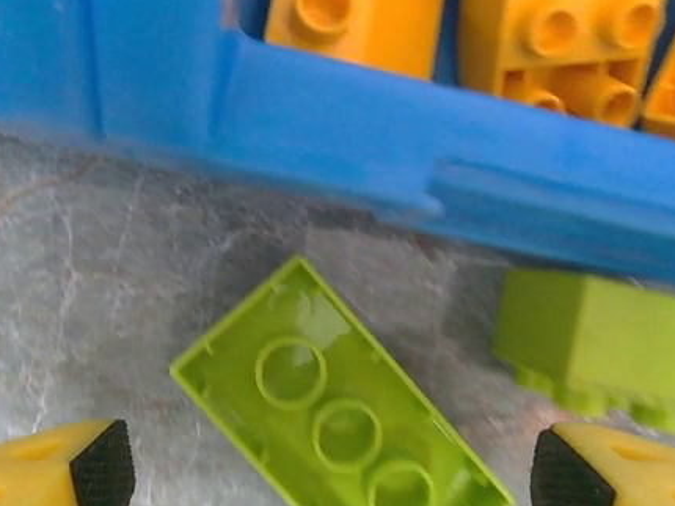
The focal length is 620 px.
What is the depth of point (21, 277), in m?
0.12
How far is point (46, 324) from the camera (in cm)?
12.0
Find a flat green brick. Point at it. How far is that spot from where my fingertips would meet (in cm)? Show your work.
Where the fingertips would meet: pixel (333, 451), depth ≈ 9.4 cm
Flat green brick: pixel (341, 434), depth ≈ 11.6 cm
Ahead = object depth − fingertip depth = 11.6 − 9.4 = 2.2 cm
Right of the fingertips ≈ 0.2 cm
Down from the fingertips ≈ 0.5 cm
Distance = √(ahead² + right² + down²) = √(2.2² + 0.2² + 0.5²) = 2.3 cm
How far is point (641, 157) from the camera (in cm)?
7.8
